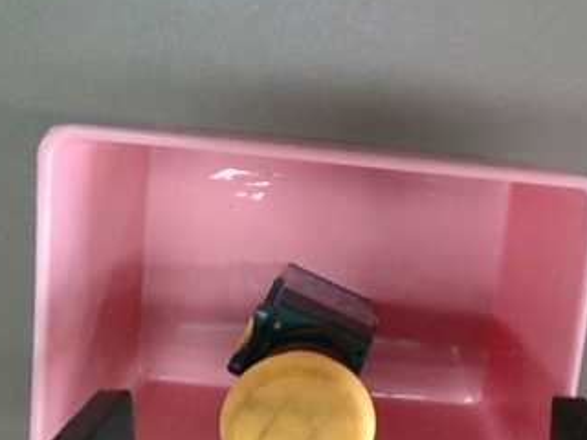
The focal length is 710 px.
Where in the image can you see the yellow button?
[296,426]

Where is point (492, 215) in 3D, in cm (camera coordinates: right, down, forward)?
(7.1, -0.1, 24.8)

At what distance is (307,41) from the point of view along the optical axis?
0.240 metres

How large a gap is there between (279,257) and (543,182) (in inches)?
4.19

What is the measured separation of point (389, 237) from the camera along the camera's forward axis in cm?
25.4

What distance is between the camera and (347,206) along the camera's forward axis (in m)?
0.252

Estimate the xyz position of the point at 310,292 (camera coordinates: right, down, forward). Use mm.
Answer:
(6, 24, 240)

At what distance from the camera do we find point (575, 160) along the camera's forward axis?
243 mm

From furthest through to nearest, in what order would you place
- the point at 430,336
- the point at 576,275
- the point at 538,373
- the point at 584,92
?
the point at 430,336
the point at 584,92
the point at 538,373
the point at 576,275

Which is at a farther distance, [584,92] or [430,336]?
[430,336]

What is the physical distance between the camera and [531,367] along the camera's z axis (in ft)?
0.723

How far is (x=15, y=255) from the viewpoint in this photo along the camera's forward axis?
265 mm

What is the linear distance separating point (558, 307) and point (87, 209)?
0.450 ft

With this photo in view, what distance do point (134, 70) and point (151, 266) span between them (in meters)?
0.069

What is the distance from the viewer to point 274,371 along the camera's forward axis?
184 mm

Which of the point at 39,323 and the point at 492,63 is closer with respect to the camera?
the point at 39,323

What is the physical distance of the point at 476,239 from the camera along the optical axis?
252 millimetres

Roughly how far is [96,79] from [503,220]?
14.9 cm
